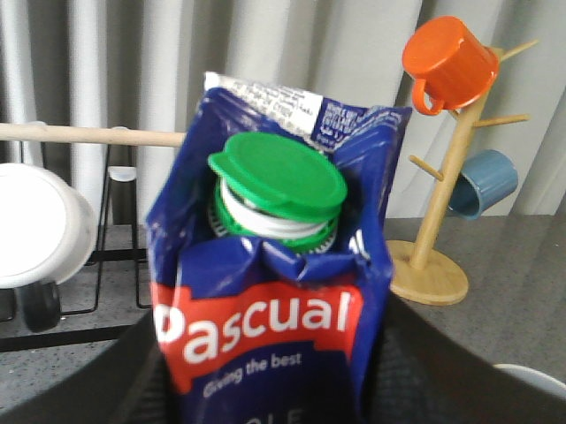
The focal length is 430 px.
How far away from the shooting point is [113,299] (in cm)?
43.4

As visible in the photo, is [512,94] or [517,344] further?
[512,94]

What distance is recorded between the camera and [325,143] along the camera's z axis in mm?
109

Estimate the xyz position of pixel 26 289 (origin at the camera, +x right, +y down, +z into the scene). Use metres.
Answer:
(-0.175, 0.066, 0.298)

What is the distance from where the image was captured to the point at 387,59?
57.6cm

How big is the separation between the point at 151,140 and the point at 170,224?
325mm

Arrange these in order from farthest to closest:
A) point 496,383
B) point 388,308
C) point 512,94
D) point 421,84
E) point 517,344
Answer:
point 512,94
point 517,344
point 421,84
point 388,308
point 496,383

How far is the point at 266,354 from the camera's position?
8.4 centimetres

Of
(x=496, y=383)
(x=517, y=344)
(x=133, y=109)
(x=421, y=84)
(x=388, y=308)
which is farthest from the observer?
(x=133, y=109)

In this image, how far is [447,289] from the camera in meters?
0.535

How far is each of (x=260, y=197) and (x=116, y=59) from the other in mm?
488

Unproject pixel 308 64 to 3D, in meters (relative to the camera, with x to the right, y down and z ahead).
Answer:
(0.034, -0.179, 0.603)

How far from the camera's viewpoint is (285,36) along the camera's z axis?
0.514m

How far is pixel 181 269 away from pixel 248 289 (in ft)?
0.041

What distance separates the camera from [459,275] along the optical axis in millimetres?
569

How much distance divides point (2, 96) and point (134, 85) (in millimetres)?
135

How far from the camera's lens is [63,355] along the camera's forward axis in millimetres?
366

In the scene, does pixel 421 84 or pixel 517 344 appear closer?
pixel 421 84

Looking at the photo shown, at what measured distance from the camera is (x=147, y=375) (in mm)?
70

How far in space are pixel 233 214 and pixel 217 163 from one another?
1.0 centimetres

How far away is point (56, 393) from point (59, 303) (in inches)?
12.11

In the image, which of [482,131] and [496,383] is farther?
[482,131]

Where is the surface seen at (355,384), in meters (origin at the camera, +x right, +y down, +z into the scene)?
(0.015, 0.041, 0.092)
